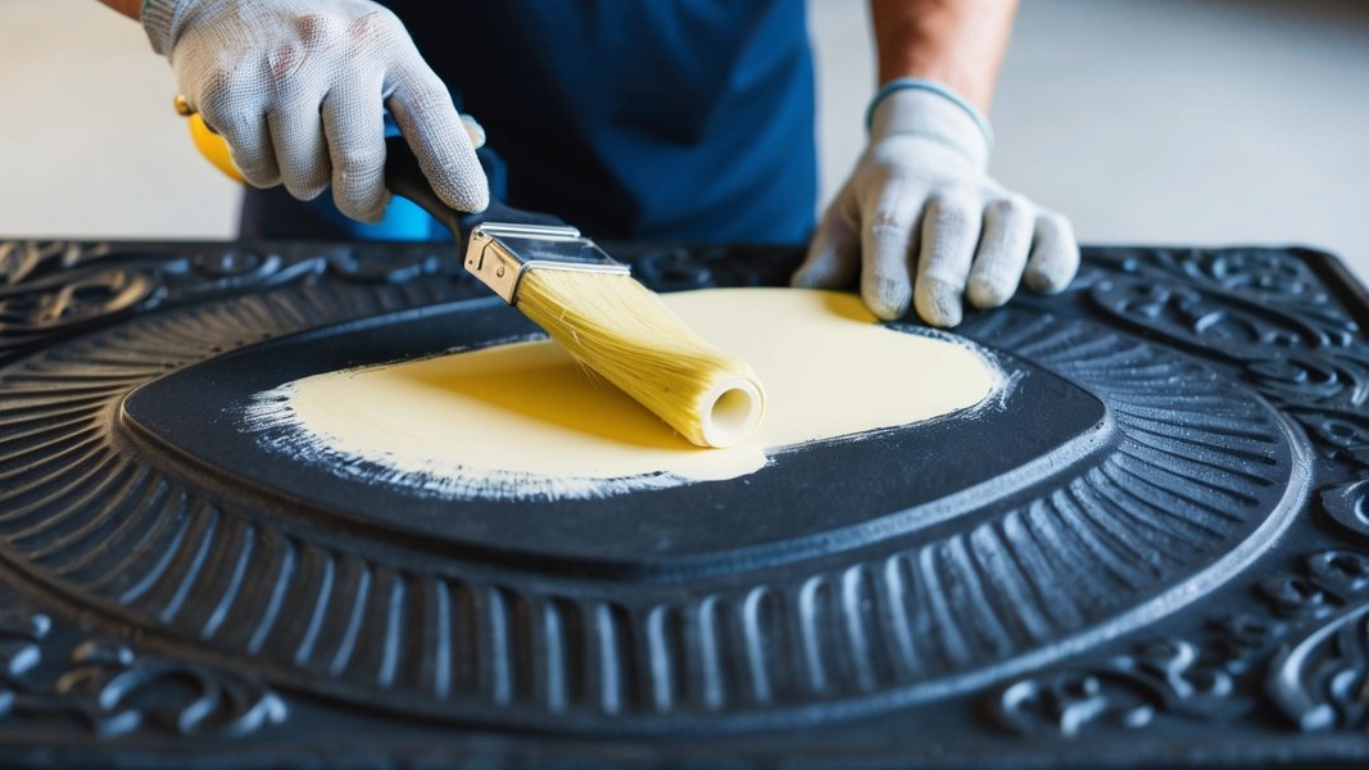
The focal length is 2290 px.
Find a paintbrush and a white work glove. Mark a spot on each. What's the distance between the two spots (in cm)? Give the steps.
Paintbrush: pixel (578, 303), depth ~ 93.0 cm
White work glove: pixel (302, 76), depth ~ 96.1 cm
Difference in the image plane ~ 14.9 cm
Depth difference = 96.1 - 93.0 = 3.1 cm
Total distance = sqrt(difference in the image plane**2 + depth difference**2) = sqrt(14.9**2 + 3.1**2) = 15.2 cm
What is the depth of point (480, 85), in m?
1.23
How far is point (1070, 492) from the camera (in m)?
0.87
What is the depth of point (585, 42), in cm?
122.4
